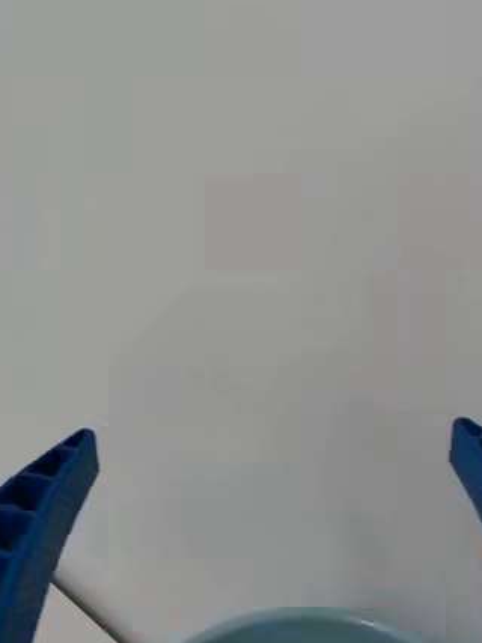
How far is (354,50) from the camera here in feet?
0.525

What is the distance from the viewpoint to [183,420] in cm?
30.2

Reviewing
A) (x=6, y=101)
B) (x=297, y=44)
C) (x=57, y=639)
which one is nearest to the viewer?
(x=297, y=44)

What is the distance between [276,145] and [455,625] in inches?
7.49

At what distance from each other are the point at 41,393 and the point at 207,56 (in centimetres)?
28.7

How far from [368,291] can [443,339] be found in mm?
28

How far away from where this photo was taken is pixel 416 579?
9.15 inches

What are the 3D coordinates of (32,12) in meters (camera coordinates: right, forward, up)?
(-0.091, 0.252, 0.135)

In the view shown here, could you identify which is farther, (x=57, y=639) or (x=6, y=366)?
(x=57, y=639)

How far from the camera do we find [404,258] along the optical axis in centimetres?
17.7

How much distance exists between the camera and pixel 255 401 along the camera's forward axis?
255 millimetres

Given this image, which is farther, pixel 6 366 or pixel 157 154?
pixel 6 366

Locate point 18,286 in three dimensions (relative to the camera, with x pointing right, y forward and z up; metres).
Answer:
(-0.137, 0.371, 0.022)

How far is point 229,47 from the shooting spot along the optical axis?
188 millimetres

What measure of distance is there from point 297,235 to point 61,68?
137 mm

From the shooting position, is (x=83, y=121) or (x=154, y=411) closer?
(x=83, y=121)

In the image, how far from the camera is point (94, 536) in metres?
0.460

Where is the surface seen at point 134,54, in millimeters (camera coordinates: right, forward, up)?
(-40, 220, 101)

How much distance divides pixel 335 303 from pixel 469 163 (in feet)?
0.225

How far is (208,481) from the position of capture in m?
0.310

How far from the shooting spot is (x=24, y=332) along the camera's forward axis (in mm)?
393

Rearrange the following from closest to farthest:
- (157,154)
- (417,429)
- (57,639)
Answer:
(417,429) → (157,154) → (57,639)

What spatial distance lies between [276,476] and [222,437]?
3.3cm
